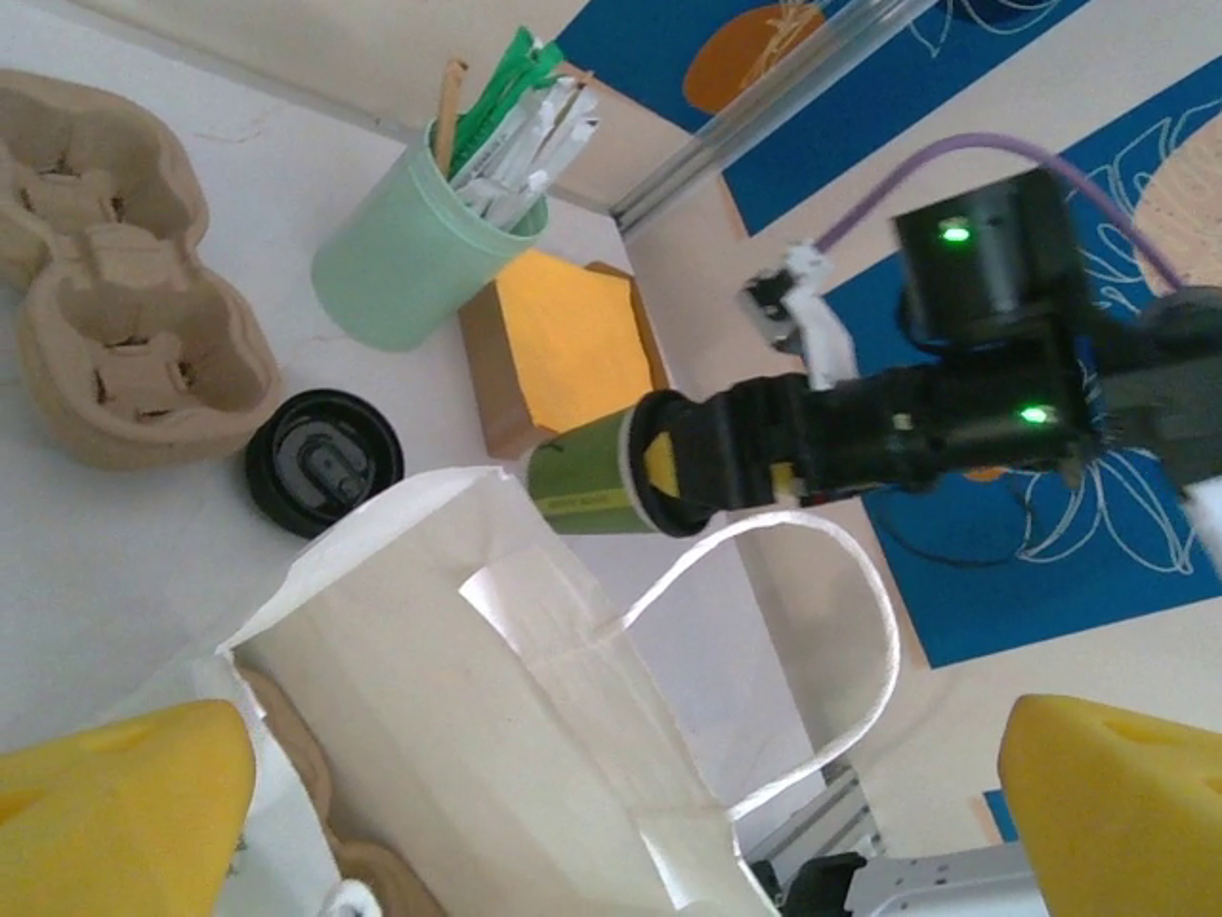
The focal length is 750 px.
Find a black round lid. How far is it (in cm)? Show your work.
Position in the image: (329, 453)
Endpoints: (254, 500), (381, 415)
Apparent size = sqrt((381 - 254)^2 + (500 - 415)^2) = 153 px
Real size: about 9.3 cm
Distance from the camera = focal length * real size / apparent size = 750 * 9.3 / 153 = 45.6 cm
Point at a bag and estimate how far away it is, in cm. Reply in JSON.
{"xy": [464, 673], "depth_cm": 29.9}
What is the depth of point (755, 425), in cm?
36.8
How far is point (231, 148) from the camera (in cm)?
56.1
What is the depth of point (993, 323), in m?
0.315
